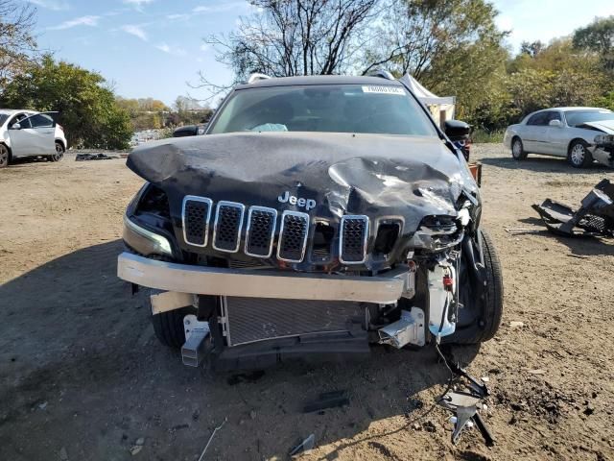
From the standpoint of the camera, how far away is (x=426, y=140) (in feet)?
10.1

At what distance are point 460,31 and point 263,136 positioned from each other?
22.8 m

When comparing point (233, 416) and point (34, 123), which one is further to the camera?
point (34, 123)

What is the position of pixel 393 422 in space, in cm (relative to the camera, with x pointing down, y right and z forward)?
(98, 45, 237)

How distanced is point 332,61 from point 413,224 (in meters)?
16.3

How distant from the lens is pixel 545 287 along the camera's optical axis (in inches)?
159

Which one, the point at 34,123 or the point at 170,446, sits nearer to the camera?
the point at 170,446

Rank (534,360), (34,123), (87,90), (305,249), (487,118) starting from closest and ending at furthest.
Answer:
(305,249) → (534,360) → (34,123) → (87,90) → (487,118)

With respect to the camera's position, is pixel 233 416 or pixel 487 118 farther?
pixel 487 118

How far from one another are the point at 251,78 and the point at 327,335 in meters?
3.16

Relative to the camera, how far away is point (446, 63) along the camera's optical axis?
72.6 ft

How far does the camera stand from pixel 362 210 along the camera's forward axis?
2.10m

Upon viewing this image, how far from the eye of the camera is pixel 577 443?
2.19 meters

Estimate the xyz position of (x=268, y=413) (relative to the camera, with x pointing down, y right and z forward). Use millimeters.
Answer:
(972, -207, 2457)

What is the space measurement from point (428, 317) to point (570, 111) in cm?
1221

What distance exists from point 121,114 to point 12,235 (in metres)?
22.2

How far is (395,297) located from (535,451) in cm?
98

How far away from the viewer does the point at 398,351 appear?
2988 millimetres

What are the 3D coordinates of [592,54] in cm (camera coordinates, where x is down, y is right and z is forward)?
(-1577, 2556, 4138)

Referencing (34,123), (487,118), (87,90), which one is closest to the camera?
(34,123)

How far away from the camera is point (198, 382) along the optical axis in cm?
275

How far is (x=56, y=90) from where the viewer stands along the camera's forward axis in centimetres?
2288

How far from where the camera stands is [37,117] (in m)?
13.9
